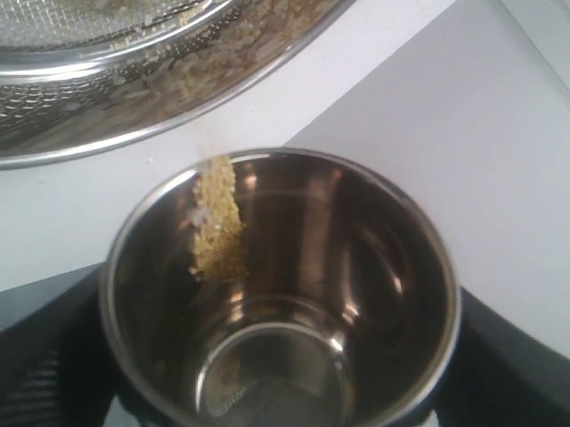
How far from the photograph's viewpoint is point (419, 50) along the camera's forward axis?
2.861ft

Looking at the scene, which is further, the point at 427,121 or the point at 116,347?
the point at 427,121

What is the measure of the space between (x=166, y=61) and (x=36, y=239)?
8.55 inches

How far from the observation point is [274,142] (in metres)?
0.443

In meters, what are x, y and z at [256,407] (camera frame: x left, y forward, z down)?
(0.008, 0.131, 0.063)

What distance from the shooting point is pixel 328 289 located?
0.136 meters

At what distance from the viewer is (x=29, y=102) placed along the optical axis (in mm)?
210

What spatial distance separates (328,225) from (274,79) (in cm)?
23.0

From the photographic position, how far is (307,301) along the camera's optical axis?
14.0 cm

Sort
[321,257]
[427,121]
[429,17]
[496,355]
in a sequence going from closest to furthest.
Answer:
[496,355], [321,257], [429,17], [427,121]

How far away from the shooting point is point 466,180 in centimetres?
83.8

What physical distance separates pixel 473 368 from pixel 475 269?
0.818m

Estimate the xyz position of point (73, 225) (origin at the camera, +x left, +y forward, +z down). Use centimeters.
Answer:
(17.5, 36.8, 2.5)

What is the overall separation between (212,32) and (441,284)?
0.561ft

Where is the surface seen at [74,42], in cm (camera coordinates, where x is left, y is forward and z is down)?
(9.4, 19.9, -6.9)

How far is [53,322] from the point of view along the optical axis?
8.4 centimetres

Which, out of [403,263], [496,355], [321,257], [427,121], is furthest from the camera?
[427,121]

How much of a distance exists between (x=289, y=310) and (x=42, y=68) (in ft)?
0.521

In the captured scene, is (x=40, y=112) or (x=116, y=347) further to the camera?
(x=40, y=112)

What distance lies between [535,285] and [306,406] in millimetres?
791

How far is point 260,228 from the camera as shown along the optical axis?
12.7cm

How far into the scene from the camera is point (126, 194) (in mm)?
368

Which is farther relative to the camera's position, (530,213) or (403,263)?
(530,213)
